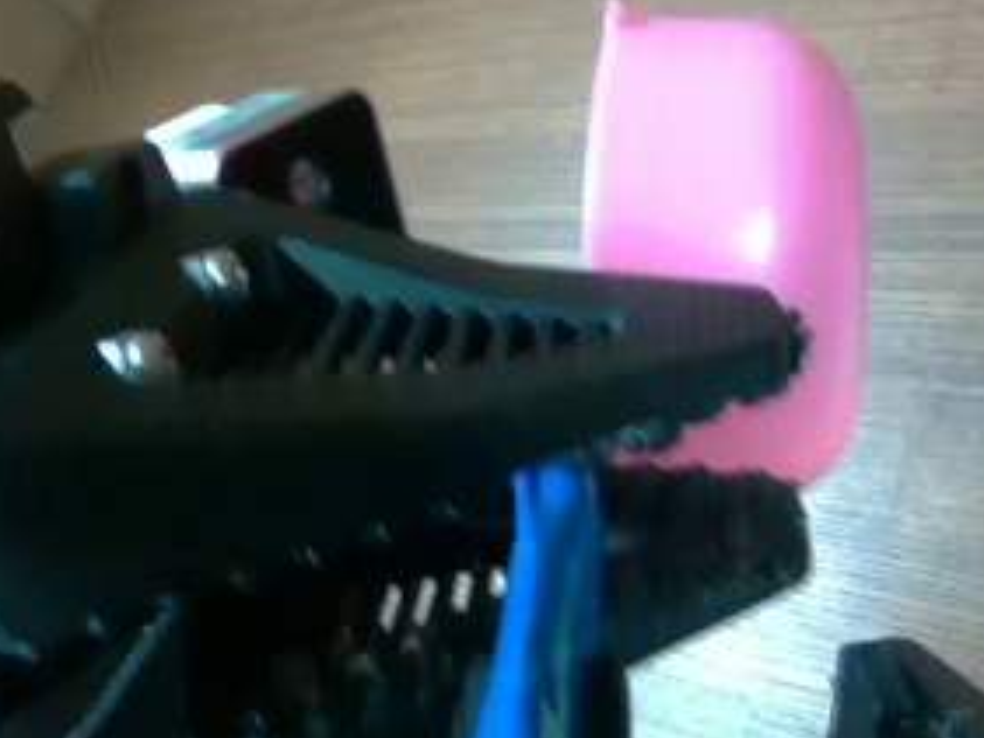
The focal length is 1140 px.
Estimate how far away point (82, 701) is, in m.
0.08
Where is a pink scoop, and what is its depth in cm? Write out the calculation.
Position in the image: (726, 176)
Edges: (581, 234), (868, 253)
Size in pixels = sqrt((868 - 581)^2 + (253 - 234)^2) = 288 px
Actual size: about 3.4 cm
Distance = focal length * actual size / size in pixels = 1140 * 3.4 / 288 = 13.5 cm
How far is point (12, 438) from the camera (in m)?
0.10
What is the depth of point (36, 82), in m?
0.74
